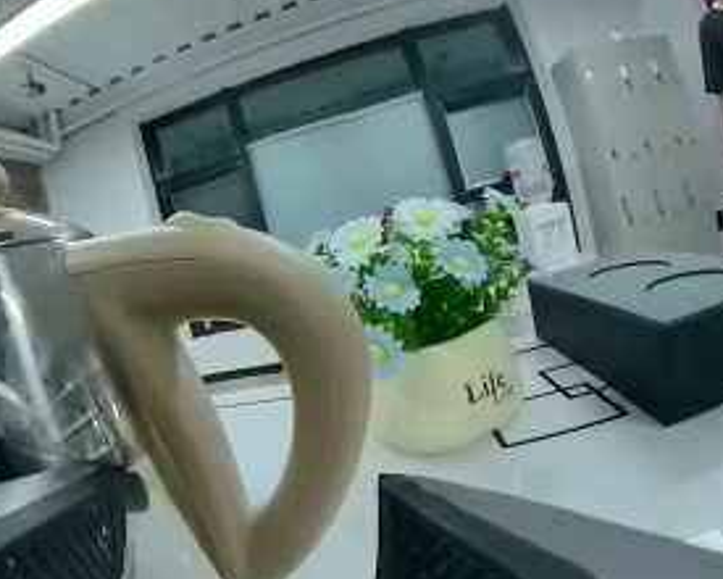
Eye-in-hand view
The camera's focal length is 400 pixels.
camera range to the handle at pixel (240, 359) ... 3.5 m
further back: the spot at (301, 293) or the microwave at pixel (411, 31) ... Microwave not visible
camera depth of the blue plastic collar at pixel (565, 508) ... Not visible
